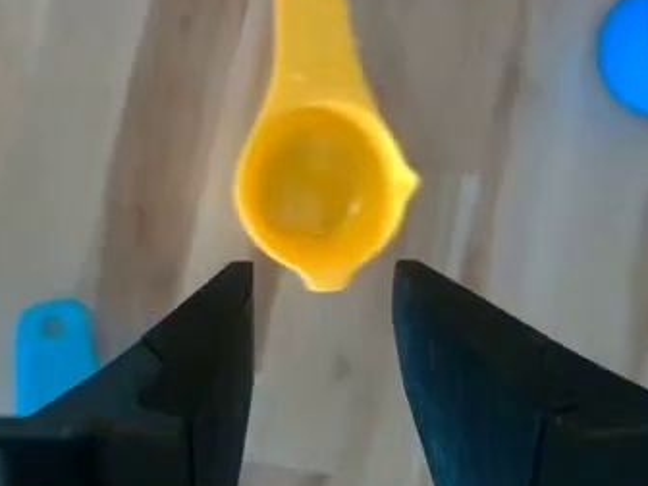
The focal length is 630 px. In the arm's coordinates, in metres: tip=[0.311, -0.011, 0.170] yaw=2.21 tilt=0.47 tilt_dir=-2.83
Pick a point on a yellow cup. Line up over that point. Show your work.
Yellow cup: pixel (315, 189)
Spot straight below the gripper: (234, 262)
Error right in the image ≈ 0.038 m
Error up in the image ≈ 0.033 m
Image right, in the arm's axes = (cos(yaw), sin(yaw)) = (cos(2.21), sin(2.21)) = (-0.597, 0.803)
Image up, in the arm's axes = (-sin(yaw), cos(yaw)) = (-0.803, -0.597)
Move = error right × image right + error up × image up = 0.038 × (-0.597, 0.803) + 0.033 × (-0.803, -0.597) = (-0.049, 0.011) m
Target = tip + move = (0.311, -0.011) + (-0.049, 0.011) = (0.262, 0.000) m
Distance to move = √((-0.049)² + 0.011²) = 0.050 m
Lined up before the move (within 0.02 m)? 0.050 ≥ 0.02, so no
